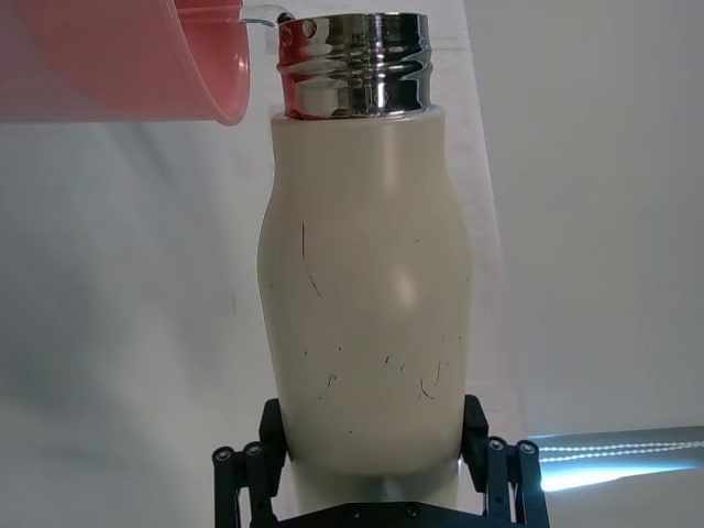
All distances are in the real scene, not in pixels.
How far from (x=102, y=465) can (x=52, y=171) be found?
4.81 inches

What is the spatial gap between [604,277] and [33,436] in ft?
2.645

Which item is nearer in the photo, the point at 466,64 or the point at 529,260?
the point at 466,64

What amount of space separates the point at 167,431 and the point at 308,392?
148mm

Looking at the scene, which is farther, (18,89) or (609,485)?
(609,485)

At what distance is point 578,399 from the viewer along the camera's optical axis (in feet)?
2.539

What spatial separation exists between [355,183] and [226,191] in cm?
30.5

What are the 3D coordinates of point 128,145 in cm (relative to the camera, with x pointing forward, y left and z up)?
(22.4, 11.9, 6.5)

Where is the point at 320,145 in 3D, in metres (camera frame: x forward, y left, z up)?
(0.104, 0.008, 0.030)

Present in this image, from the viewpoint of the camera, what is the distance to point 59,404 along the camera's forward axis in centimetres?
16.0

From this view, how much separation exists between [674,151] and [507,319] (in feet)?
1.428

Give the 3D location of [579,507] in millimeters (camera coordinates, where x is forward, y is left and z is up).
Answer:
(776, -404, -428)

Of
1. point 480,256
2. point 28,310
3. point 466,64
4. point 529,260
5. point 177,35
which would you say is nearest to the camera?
point 177,35

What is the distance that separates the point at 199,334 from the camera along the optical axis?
297 millimetres

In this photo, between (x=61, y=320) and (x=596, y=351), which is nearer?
(x=61, y=320)

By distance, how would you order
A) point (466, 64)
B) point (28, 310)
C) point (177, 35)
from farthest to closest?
point (466, 64) > point (28, 310) > point (177, 35)

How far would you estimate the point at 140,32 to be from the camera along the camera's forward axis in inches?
3.49

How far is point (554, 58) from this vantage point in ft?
2.306

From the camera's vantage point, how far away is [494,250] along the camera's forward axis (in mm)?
607

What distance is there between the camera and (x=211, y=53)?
0.139 meters

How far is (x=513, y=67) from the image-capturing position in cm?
70.6

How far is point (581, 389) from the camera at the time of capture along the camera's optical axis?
2.533 ft

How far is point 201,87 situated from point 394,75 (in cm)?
4.5
